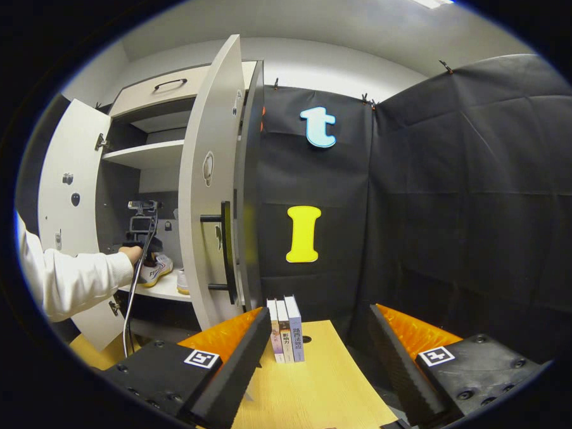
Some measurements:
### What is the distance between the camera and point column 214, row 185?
about 29.3 cm

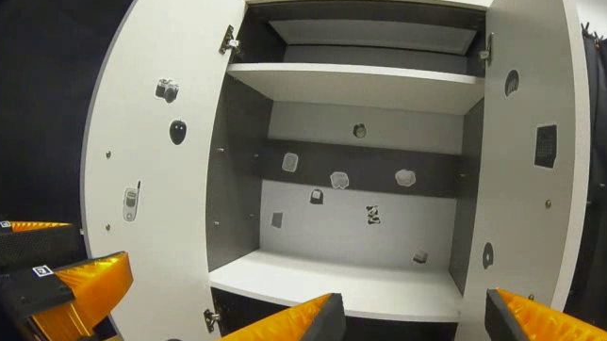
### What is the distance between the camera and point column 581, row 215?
about 15.0 cm

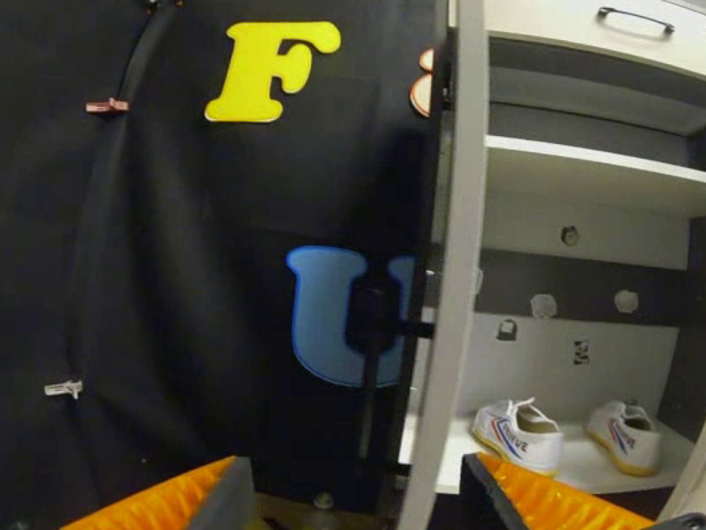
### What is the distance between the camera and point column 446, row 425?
about 18.5 cm

